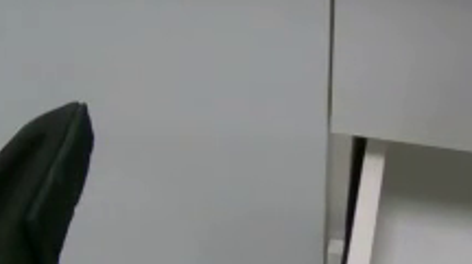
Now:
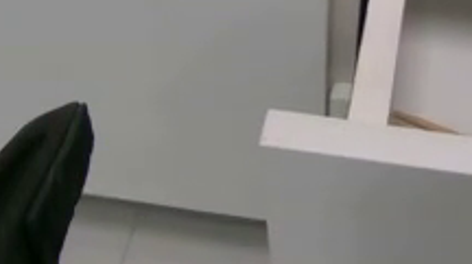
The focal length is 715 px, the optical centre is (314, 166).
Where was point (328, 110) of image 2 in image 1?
[326, 262]
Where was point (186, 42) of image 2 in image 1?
[226, 223]
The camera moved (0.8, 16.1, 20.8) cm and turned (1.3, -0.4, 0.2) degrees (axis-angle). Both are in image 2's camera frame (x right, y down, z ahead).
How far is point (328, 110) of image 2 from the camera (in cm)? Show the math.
In image 1: (326, 262)
Lens distortion: small
Corrected for the turn = (326, 262) rotated by (-1.3, 0.4, -0.2) degrees = (331, 279)
Disparity in y = 279 − 110 = 169 px
Pixels from centre = 279 − 166 = 113 px
Depth = (focal length × move down − pixels from centre × move ahead) / disparity = (715 × 16.1 − 113 × 20.8) / 169 = (11511.5 − 2350.4) / 169 = 9161.1 / 169 = 54.2 cm
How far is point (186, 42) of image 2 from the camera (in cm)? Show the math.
In image 1: (226, 223)
Lens distortion: small
Corrected for the turn = (226, 223) rotated by (-1.3, 0.4, -0.2) degrees = (231, 240)
Disparity in y = 240 − 42 = 198 px
Pixels from centre = 240 − 166 = 74 px
Depth = (focal length × move down − pixels from centre × move ahead) / disparity = (715 × 16.1 − 74 × 20.8) / 198 = (11511.5 − 1539.2) / 198 = 9972.3 / 198 = 50.4 cm
